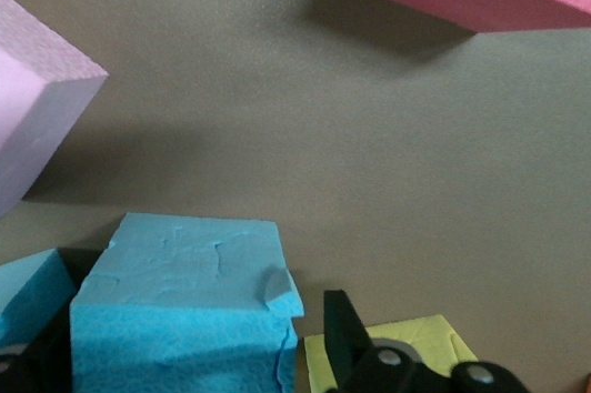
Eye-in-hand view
I need the distance between the fingertips and the blue block @ 181,320. Give it in inches.
2.2 inches.
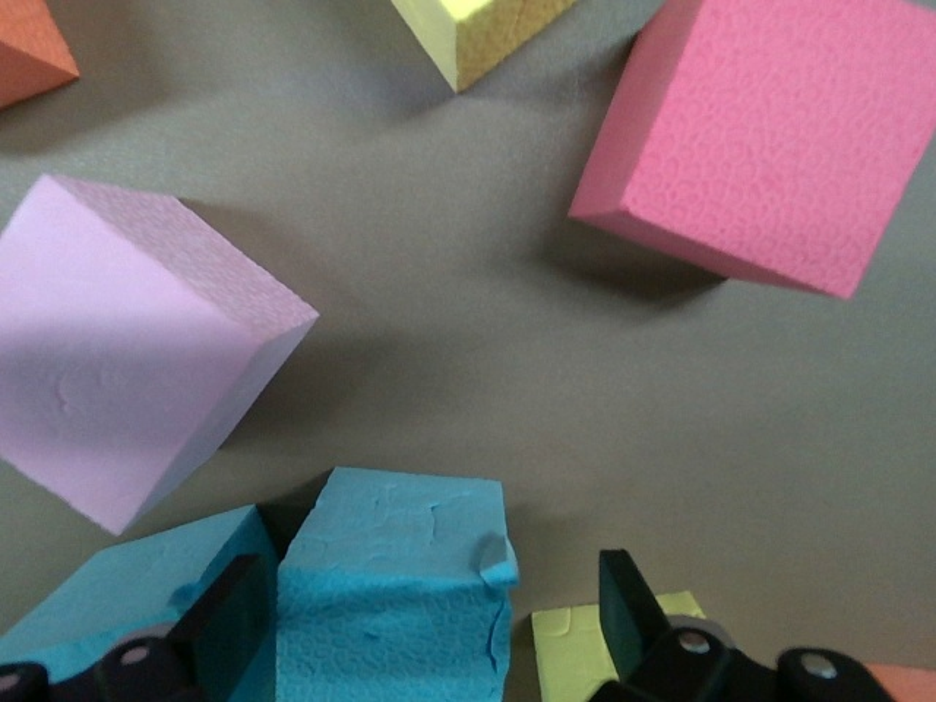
I need the distance between the fingertips and the blue block @ 397,572. Give it in inches.
1.0 inches.
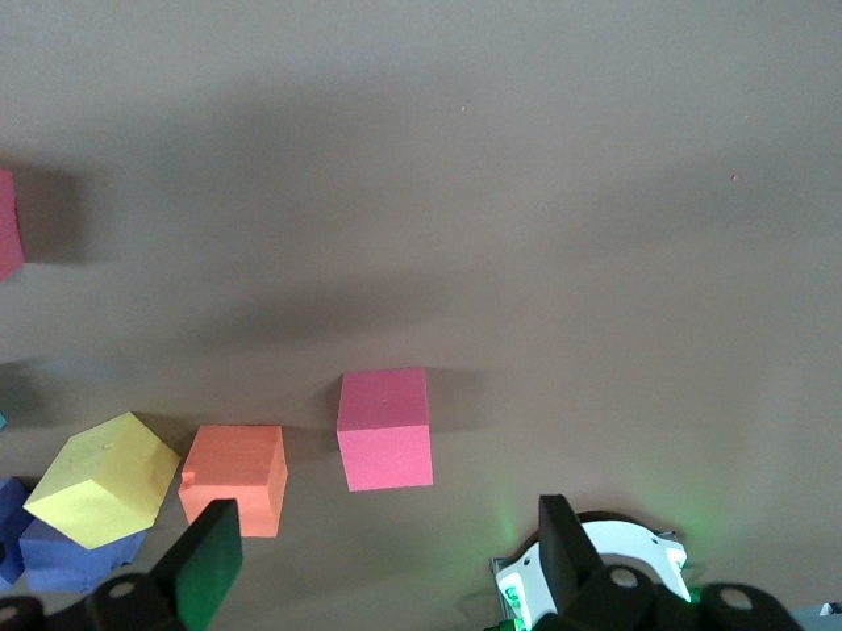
I need the distance between the fingertips and the red block. Give it in inches.
6.5 inches.
